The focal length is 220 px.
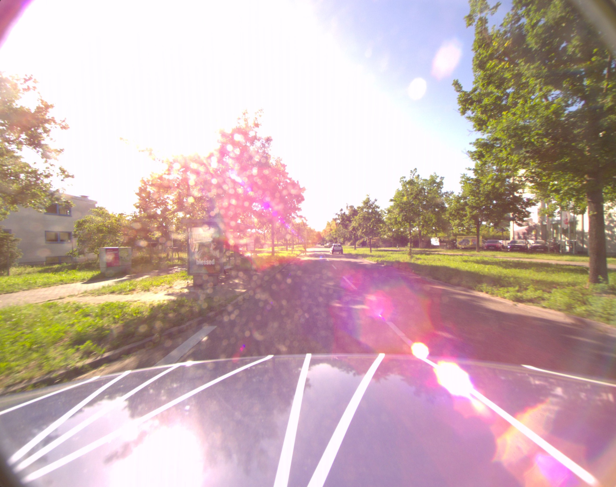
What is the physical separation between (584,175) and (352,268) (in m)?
10.3

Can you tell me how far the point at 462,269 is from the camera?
39.2 feet

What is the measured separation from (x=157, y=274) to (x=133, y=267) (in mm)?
4297

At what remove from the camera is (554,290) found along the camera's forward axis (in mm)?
6854

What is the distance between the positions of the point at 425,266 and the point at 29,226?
33.0 m

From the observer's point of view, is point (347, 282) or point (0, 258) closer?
point (347, 282)

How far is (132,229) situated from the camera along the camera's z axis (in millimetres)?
20662

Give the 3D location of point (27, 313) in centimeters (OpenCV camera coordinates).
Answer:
(-654, 157, 503)

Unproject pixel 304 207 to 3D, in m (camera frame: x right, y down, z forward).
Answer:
(-0.91, -7.01, 39.39)

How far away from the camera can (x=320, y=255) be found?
90.2 ft

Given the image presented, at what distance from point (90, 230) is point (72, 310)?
17.5 m

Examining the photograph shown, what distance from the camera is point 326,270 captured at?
13636mm

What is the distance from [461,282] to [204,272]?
32.6ft

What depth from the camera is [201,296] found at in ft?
22.9

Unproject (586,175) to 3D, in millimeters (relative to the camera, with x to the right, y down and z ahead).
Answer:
(7821, -1980, 6098)

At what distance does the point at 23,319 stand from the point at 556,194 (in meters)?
15.0

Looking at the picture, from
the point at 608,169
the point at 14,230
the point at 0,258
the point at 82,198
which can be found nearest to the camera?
the point at 608,169

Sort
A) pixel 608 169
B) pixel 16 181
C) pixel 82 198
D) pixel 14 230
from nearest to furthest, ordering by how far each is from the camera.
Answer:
1. pixel 608 169
2. pixel 16 181
3. pixel 14 230
4. pixel 82 198

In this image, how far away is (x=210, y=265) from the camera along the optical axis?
792 cm

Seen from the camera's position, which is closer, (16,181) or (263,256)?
(16,181)

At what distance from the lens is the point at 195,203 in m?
13.6

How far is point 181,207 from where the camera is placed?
465 inches

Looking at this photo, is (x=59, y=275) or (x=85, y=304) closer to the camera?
(x=85, y=304)
